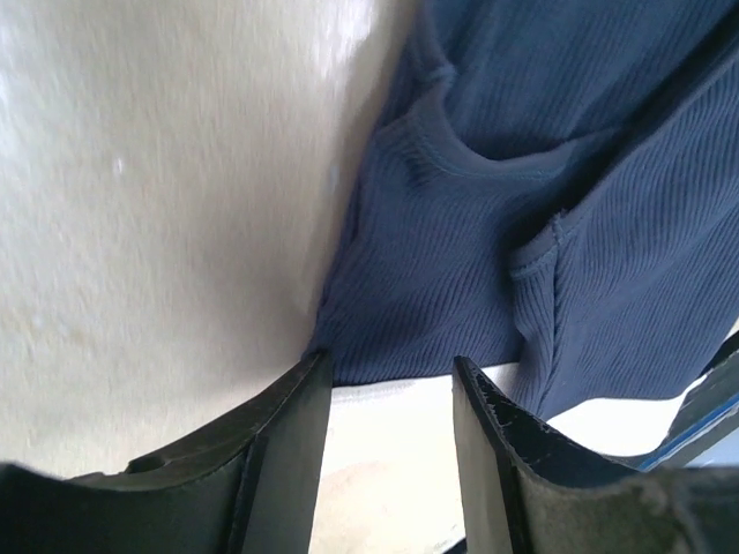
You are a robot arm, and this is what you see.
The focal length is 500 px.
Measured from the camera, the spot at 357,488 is 21.3 centimeters away.
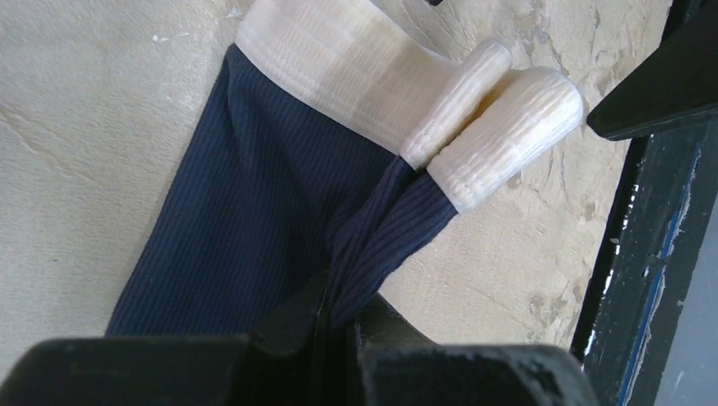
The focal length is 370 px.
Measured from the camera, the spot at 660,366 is 30.3 centimeters away.
